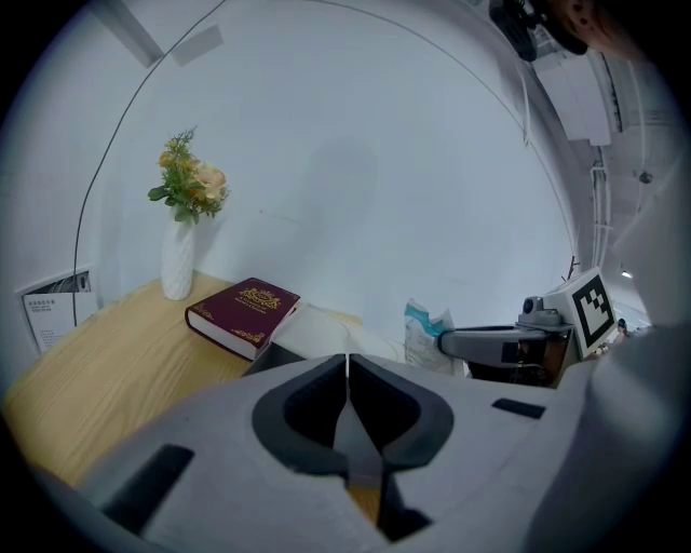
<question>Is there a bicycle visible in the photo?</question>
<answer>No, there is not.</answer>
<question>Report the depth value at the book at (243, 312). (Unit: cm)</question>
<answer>27.7 centimeters</answer>
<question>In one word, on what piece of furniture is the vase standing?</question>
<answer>Table</answer>
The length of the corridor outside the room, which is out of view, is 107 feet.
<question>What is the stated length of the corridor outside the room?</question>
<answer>107 feet</answer>
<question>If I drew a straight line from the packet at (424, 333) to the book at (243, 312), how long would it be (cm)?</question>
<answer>30.2 centimeters</answer>
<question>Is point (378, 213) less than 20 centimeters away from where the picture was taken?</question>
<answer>nope</answer>
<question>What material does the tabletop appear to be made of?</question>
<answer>The tabletop appears to be made of light-coloured wood.</answer>
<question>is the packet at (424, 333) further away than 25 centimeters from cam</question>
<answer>nope</answer>
